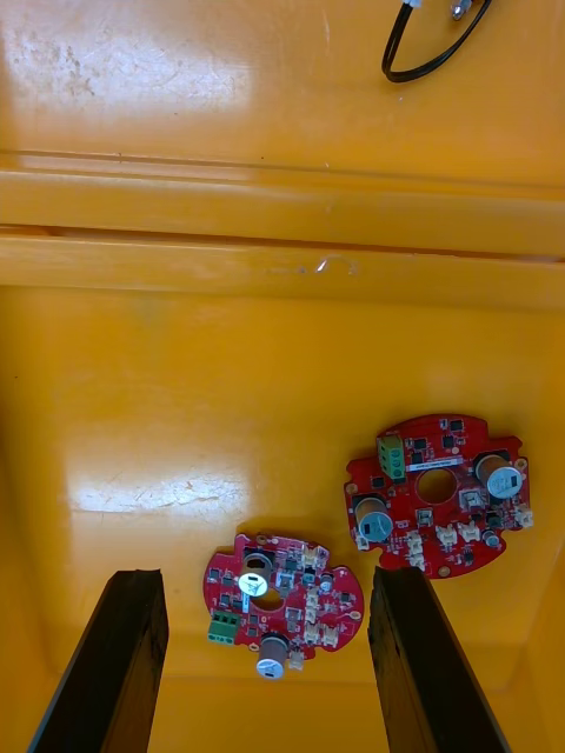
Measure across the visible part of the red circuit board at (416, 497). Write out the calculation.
Real size: about 9.1 cm
Edge pixels: (347, 502), (529, 490)
Size in the image = sqrt((529 - 347)^2 + (502 - 490)^2) = 182 px
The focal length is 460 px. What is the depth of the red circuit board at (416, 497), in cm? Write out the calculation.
Depth = focal length * real size / size in the image = 460 * 9.1 / 182 = 23.0 cm
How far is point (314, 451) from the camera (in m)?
0.230
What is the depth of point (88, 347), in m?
0.210
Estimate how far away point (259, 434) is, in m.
0.226
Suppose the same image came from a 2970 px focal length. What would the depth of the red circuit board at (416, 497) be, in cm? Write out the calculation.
Depth = focal length * real size / size in the image = 2970 * 9.1 / 182 = 148.5 cm
